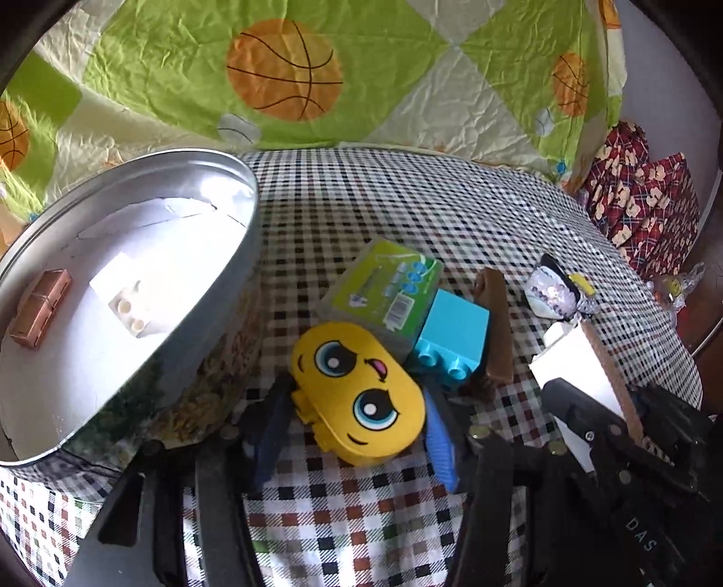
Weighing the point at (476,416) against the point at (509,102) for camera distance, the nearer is the point at (476,416).
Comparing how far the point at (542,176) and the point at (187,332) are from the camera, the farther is the point at (542,176).
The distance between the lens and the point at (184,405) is 81 millimetres.
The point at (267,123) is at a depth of 312 millimetres.
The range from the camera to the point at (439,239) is 238 millimetres.
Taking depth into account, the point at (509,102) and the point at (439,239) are 378 millimetres apart.
